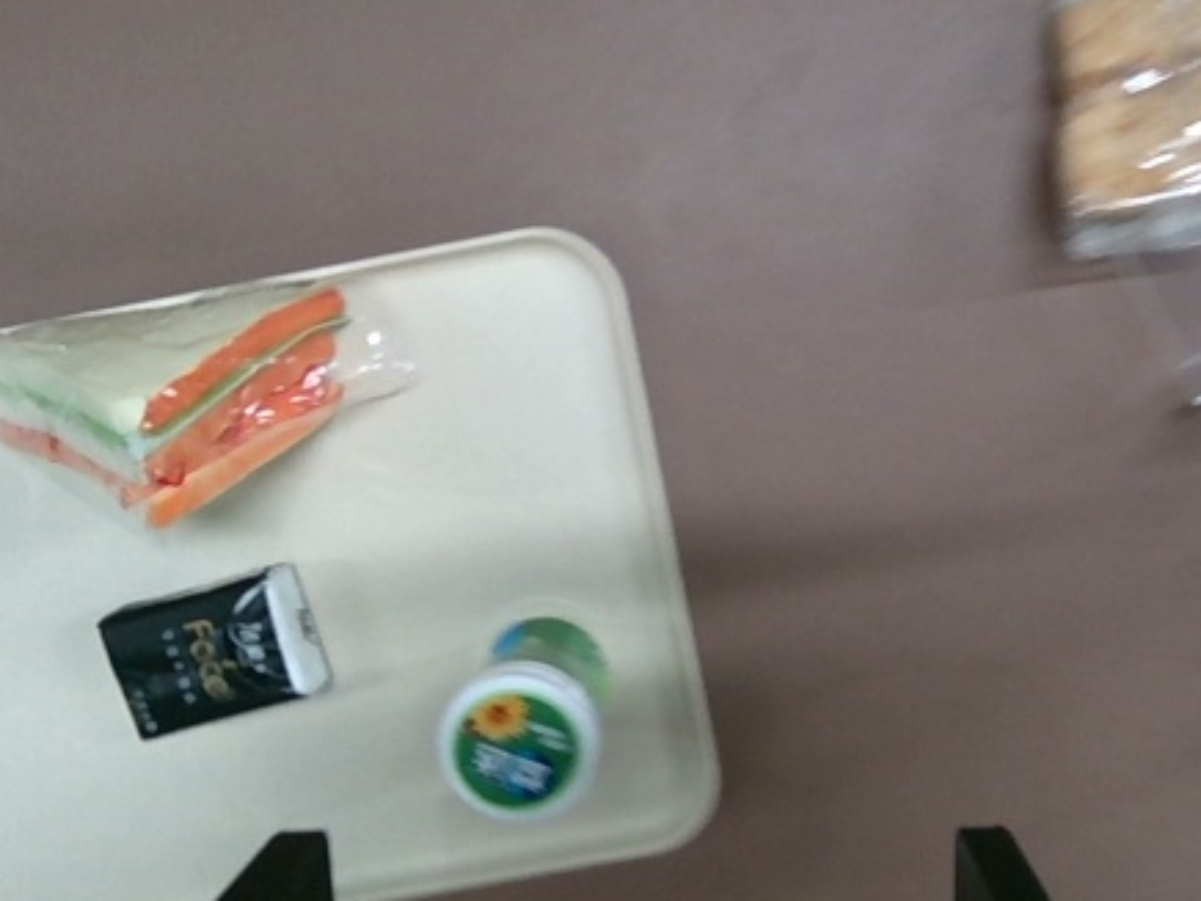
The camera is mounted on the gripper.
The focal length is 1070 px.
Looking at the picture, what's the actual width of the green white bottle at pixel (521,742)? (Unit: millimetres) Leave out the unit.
54
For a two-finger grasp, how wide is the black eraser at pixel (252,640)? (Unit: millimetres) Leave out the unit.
52
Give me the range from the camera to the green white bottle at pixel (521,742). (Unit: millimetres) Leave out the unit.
372
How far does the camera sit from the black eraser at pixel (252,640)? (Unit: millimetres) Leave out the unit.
420
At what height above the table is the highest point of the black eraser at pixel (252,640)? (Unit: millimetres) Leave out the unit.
32
